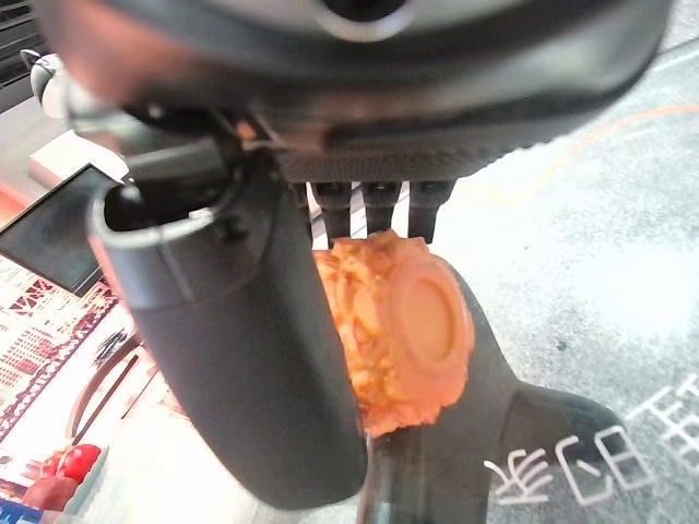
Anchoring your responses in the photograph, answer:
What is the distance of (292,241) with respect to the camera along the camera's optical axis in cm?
6.4

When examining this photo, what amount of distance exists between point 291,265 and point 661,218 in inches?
7.91

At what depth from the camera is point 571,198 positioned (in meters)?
0.223

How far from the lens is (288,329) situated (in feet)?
0.221

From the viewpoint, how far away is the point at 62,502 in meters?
0.422

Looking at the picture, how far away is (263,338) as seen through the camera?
0.065 metres

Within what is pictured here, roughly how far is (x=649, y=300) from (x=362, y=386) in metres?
0.143

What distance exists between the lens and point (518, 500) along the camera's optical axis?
150 millimetres

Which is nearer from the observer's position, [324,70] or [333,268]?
[324,70]

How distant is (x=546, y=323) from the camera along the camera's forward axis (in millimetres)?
190

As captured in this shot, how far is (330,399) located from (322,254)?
2.17 inches

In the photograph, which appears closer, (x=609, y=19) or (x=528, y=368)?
(x=609, y=19)

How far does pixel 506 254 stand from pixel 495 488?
15.3 centimetres

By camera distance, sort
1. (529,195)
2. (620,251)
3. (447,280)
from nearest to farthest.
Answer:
(447,280)
(620,251)
(529,195)

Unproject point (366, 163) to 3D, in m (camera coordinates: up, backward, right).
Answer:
(0.024, -0.072, 0.004)

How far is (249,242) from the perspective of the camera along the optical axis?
0.181ft

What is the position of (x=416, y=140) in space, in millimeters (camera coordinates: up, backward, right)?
(24, -60, 12)

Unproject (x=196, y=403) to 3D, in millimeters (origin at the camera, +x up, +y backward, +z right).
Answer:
(-27, -70, -32)

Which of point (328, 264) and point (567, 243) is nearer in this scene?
point (328, 264)

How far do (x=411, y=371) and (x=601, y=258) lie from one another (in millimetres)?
142

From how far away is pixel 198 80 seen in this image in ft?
0.147

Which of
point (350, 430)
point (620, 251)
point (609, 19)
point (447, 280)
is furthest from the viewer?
point (620, 251)

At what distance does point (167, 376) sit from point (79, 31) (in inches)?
2.32
